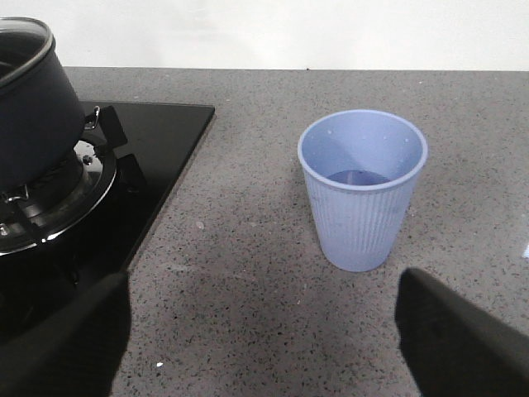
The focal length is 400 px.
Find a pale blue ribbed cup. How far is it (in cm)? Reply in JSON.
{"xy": [359, 217], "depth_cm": 25.7}
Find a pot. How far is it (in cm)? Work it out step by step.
Location: (41, 111)
Opposite edges: (42, 22), (42, 173)
Apparent span = 173 - 22 = 151 px
True span ≈ 13.1 cm
Distance = focal length * true span / apparent span = 400 * 13.1 / 151 = 34.7 cm
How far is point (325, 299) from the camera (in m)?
0.306
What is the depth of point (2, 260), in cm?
36.1
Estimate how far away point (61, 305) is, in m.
0.323
